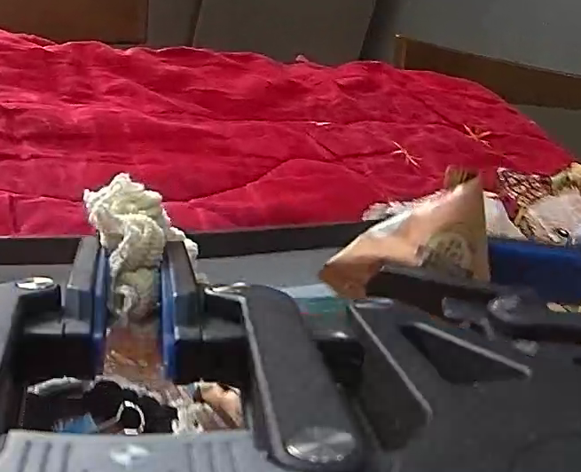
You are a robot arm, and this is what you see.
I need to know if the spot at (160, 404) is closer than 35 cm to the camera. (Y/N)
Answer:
Y
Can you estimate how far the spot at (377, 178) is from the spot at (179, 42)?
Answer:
106.2 cm
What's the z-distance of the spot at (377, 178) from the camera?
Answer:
48.5 cm
